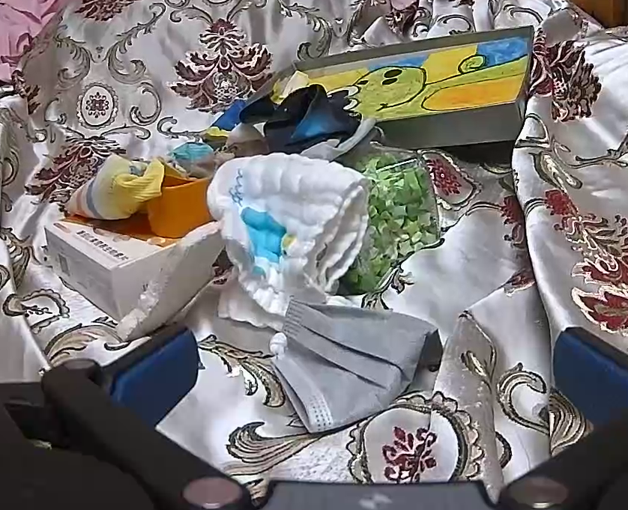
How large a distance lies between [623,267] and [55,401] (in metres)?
0.310

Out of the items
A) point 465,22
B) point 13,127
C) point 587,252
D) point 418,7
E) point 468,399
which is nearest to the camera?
point 468,399

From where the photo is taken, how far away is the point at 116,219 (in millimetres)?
396

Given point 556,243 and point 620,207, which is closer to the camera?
point 556,243

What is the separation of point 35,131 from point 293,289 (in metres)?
0.578

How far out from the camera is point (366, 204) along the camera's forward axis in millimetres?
330

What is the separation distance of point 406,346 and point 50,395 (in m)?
0.203

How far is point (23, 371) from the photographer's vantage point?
0.993ft

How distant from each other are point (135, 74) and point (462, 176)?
0.527 meters

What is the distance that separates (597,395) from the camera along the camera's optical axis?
9.9 cm

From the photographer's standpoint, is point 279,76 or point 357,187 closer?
point 357,187

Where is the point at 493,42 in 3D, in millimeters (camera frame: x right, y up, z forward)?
(217, 259, 620)

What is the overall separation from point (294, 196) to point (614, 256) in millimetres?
202

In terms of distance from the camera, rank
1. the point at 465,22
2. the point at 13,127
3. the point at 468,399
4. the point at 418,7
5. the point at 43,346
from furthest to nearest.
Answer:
1. the point at 418,7
2. the point at 465,22
3. the point at 13,127
4. the point at 43,346
5. the point at 468,399

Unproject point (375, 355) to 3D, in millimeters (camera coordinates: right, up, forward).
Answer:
(29, -49, 269)

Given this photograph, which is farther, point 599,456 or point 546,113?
point 546,113

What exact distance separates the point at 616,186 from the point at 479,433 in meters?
0.236

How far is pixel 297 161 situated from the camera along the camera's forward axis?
0.347 m

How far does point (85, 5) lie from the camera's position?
85.5 cm

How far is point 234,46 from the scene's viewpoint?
792mm

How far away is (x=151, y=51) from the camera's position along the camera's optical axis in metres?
0.773

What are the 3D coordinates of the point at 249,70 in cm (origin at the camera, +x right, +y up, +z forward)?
(-10.0, 27.1, 78.8)

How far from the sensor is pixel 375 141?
0.413 meters
